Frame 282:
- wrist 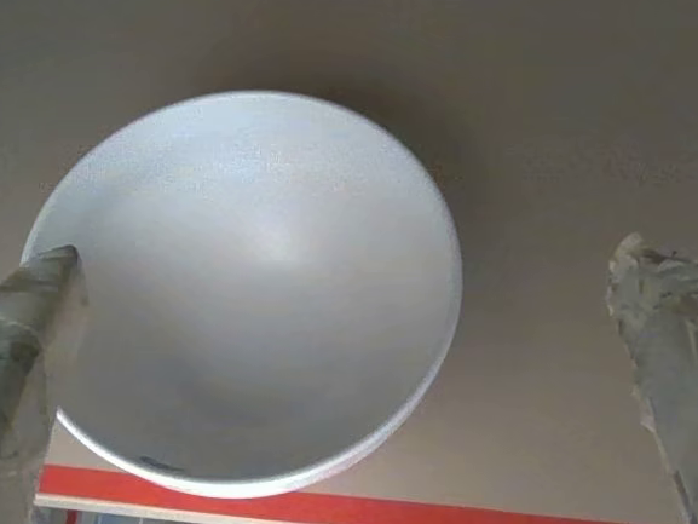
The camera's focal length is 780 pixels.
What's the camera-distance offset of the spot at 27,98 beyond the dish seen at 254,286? About 2.3 inches
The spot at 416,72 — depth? About 12.9 inches
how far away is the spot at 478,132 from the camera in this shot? About 12.2 inches
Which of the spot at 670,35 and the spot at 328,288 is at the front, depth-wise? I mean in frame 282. The spot at 328,288
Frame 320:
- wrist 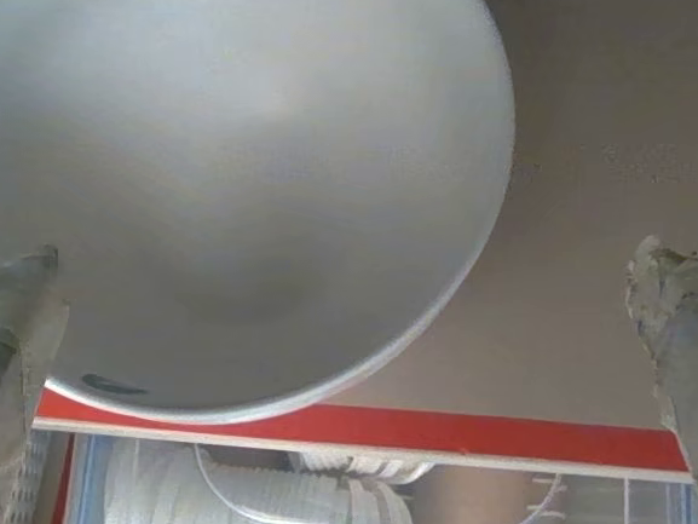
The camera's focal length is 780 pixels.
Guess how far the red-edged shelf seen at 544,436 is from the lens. About 7.4 inches
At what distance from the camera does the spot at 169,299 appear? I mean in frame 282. About 9.6 inches
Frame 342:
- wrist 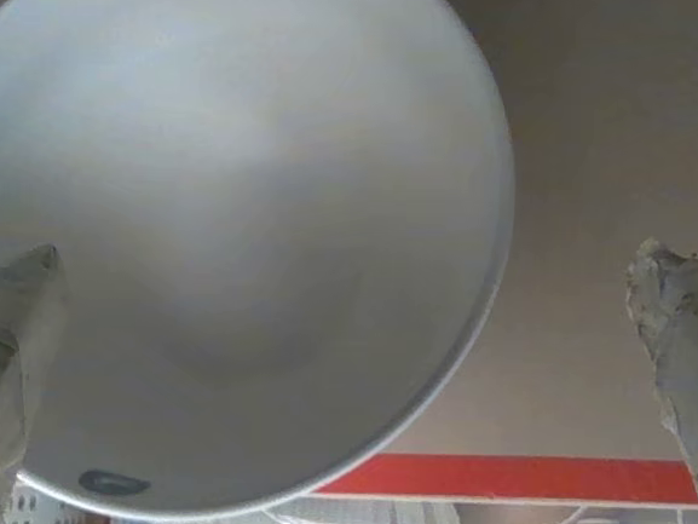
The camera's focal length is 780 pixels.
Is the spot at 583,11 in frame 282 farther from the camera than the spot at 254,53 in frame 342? Yes
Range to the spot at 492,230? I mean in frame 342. About 5.7 inches
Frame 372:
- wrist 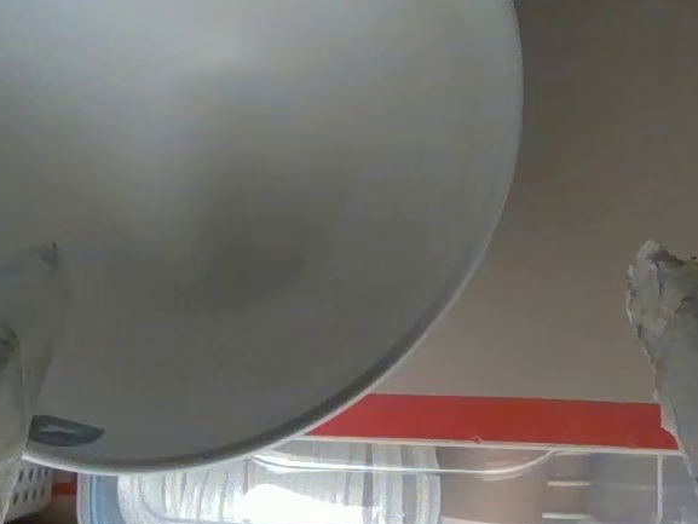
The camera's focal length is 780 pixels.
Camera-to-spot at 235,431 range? About 4.5 inches
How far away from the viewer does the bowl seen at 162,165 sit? About 6.7 inches
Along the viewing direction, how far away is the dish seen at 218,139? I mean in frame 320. About 8.1 inches
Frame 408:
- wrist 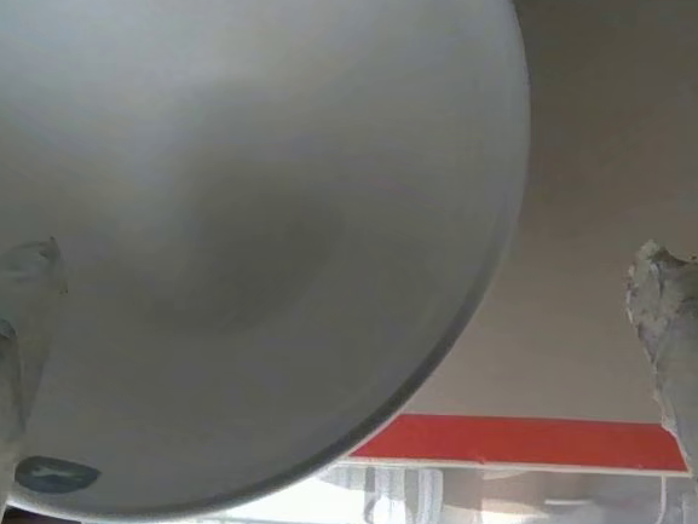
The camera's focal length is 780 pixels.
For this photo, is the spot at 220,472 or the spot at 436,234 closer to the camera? The spot at 220,472
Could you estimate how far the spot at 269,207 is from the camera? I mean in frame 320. About 8.1 inches
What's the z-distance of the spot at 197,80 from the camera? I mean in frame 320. About 8.1 inches
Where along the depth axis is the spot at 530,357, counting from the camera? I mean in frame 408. About 6.6 inches
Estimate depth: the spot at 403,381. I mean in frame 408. About 4.4 inches
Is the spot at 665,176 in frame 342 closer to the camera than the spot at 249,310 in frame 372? No
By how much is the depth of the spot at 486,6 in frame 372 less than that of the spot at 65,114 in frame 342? 1.9 inches
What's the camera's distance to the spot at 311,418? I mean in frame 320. About 7.5 inches
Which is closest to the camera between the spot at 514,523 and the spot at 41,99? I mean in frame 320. The spot at 41,99
